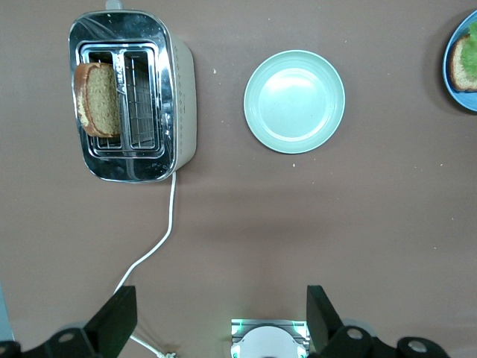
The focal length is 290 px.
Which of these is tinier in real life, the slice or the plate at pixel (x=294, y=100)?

The slice.

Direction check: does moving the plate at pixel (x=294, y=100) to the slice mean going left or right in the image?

Left.

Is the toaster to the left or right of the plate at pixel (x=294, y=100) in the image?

Left.

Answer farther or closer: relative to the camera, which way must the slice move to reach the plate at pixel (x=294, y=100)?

Farther.

